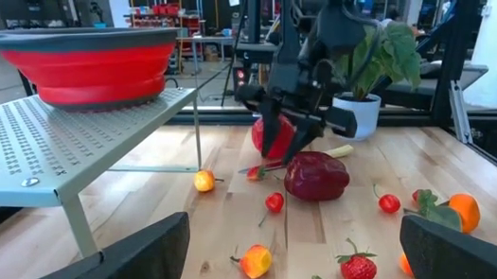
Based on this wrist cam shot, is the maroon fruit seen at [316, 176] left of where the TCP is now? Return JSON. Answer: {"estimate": false}
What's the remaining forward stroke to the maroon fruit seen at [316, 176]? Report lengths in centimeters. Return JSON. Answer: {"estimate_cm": 29}
